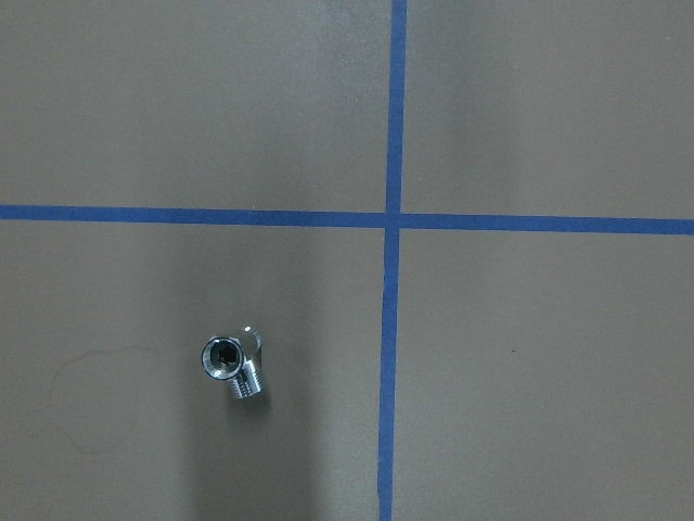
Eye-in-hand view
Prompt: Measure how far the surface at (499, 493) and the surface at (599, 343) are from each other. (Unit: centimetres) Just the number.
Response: 11.9

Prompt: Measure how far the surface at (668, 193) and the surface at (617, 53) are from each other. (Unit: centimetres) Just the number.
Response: 9.8

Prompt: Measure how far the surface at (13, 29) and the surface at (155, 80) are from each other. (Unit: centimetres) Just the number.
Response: 10.5

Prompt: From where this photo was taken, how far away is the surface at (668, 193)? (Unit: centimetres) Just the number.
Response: 32.7

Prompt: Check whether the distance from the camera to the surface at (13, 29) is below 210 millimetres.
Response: Nope

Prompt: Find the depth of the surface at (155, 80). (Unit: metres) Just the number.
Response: 0.337

